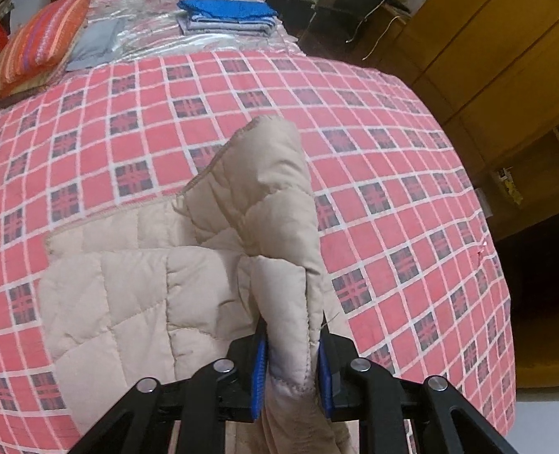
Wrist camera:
### Please compute the straight-line distance between pixel (443,69) and the bed at (395,176).
Roughly 131.0 centimetres.

### Depth ordering question: the beige quilted jacket at (158,293) in front of pixel (502,249) relative to the camera? Yes or no?
Yes.

### Which is further into the scene, pixel (289,214) or pixel (374,276)?
Pixel (374,276), I'd say.

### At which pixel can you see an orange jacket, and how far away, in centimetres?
I don't see the orange jacket anywhere in the frame.

